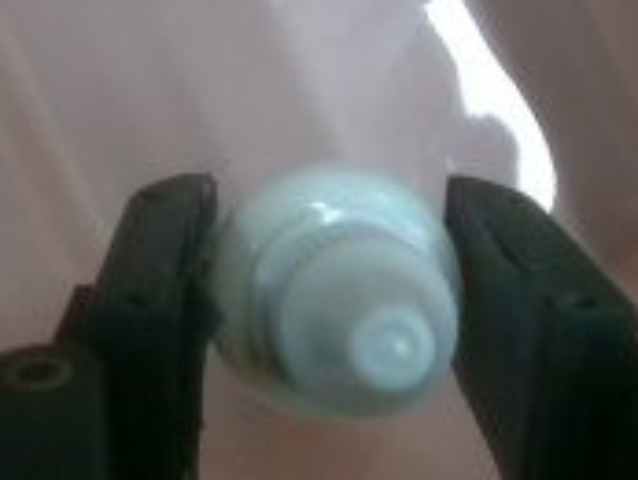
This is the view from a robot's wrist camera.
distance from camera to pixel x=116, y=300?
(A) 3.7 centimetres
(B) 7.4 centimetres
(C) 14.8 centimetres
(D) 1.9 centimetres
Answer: B
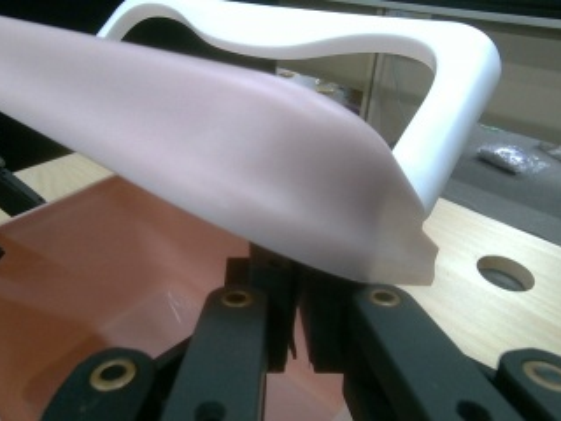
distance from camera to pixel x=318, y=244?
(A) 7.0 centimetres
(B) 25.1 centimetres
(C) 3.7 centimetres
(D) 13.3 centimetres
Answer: A
